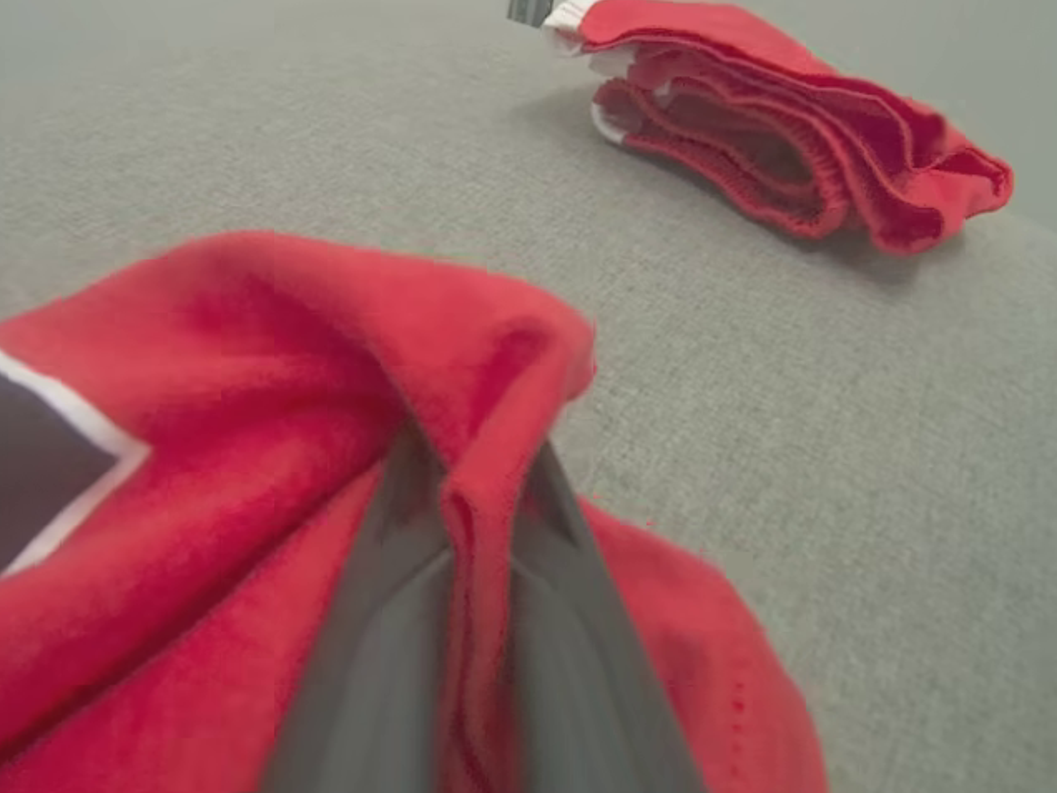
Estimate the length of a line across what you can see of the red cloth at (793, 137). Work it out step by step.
Physical span ~ 16.2 cm
Endpoints: (555, 13), (961, 225)
Span in pixels = sqrt((961 - 555)**2 + (225 - 13)**2) = 458 px
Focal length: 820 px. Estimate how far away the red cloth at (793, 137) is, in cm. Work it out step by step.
Distance from the camera = focal length * physical span / span in pixels = 820 * 16.2 / 458 = 29.0 cm
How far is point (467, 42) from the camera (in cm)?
40.8
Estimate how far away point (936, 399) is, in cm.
25.1
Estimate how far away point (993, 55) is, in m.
0.883
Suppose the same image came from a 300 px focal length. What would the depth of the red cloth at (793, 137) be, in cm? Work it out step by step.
Distance from the camera = focal length * physical span / span in pixels = 300 * 16.2 / 458 = 10.6 cm
